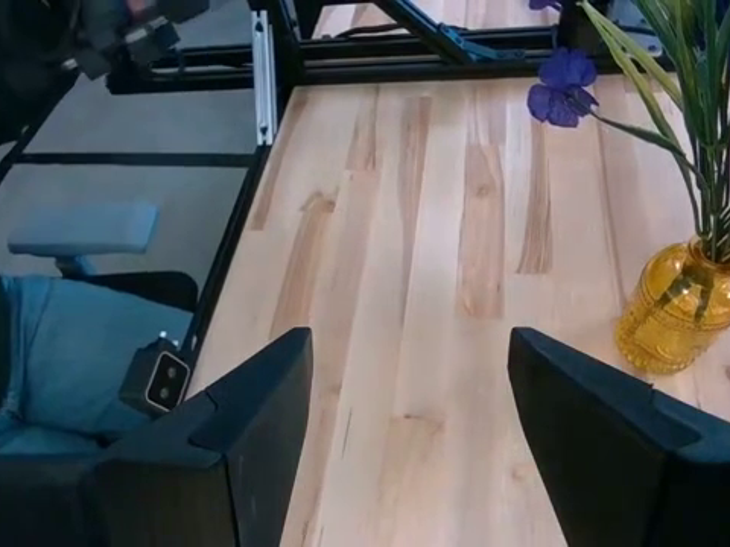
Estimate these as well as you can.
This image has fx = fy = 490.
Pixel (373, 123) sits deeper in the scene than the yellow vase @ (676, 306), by 27.6cm.
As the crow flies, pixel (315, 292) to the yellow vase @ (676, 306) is 29.9cm.
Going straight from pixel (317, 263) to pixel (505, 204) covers 19.9cm.
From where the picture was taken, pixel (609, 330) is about 40.8cm away.
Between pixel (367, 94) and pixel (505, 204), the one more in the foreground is pixel (505, 204).
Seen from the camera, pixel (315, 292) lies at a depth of 48.1cm.
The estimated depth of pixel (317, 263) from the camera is 49.9cm.
